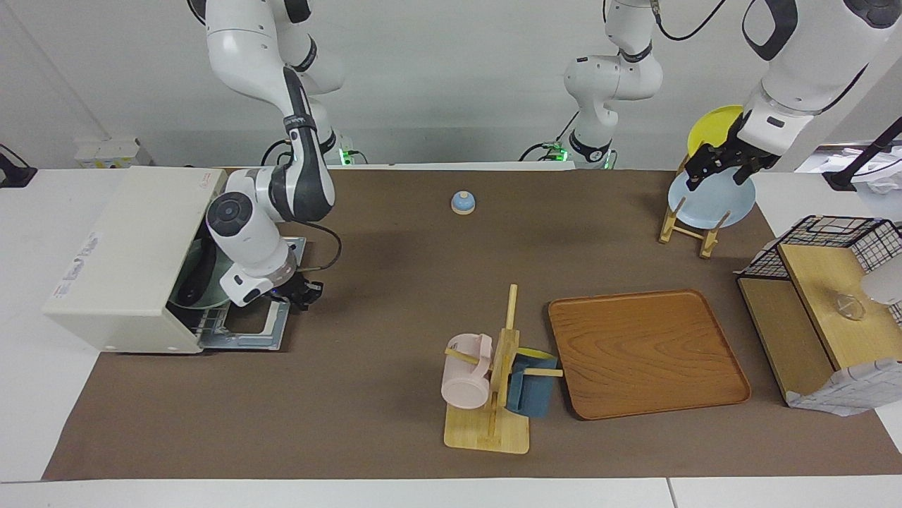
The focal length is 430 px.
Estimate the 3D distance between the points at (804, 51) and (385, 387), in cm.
84.5
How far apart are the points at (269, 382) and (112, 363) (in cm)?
33.1
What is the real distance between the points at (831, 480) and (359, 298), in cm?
98.3
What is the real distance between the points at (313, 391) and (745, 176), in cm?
90.5
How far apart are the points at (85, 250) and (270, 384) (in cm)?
41.8
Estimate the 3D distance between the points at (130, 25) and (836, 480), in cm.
226.7
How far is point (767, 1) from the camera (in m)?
0.575
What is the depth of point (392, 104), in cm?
177.7
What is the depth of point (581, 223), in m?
1.137
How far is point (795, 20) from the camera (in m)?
0.547
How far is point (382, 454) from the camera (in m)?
0.806
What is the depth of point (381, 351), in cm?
92.5
